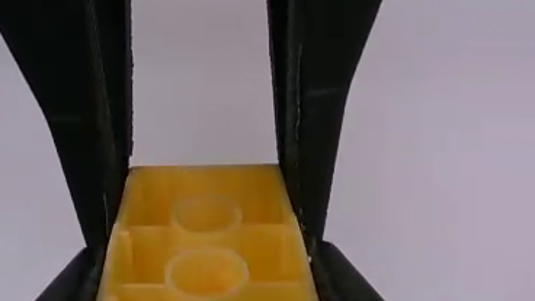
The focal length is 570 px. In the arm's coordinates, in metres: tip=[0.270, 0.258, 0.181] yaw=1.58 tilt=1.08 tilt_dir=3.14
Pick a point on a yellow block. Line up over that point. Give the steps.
Yellow block: at (207, 293)
Where the gripper would land: (210, 276)
Gap right in the image ≈ -0.001 m
Gap up in the image ≈ -0.004 m
Image right, in the arm's axes = (cos(yaw), sin(yaw)) = (cos(1.58), sin(1.58)) = (-0.009, 1.000)
Image up, in the arm's axes = (-sin(yaw), cos(yaw)) = (-1.000, -0.009)
Move = gap right × image right + gap up × image up = -0.001 × (-0.009, 1.000) + (-0.004) × (-1.000, -0.009) = (0.004, -0.001) m
New position = tip + move = (0.270, 0.258) + (0.004, -0.001) = (0.274, 0.257) m
Distance to move = √(0.004² + (-0.001)²) = 0.004 m
Already lined up (within 0.02 m)? 0.004 < 0.02, so yes
